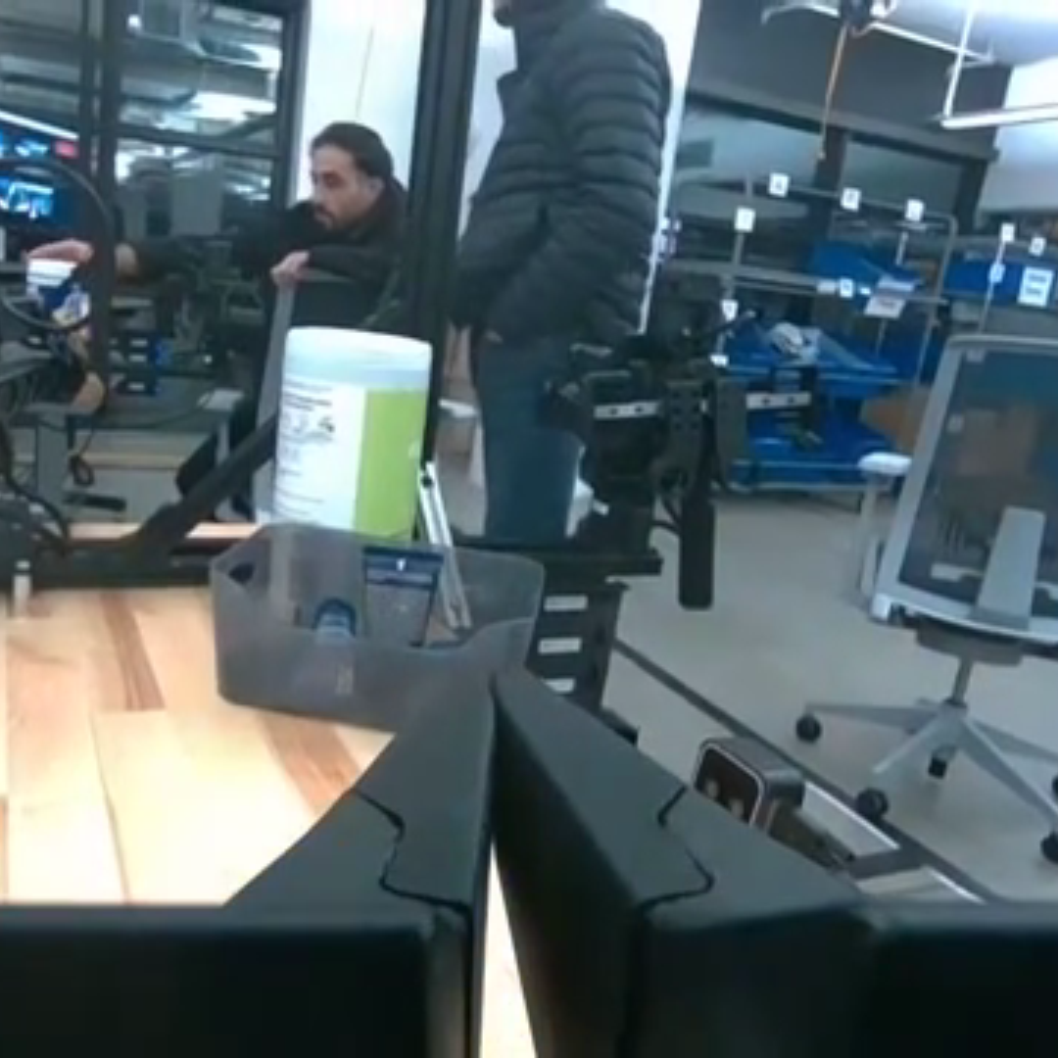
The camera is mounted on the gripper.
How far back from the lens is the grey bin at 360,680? 56.2 centimeters.
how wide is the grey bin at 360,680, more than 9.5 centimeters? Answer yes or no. Yes.
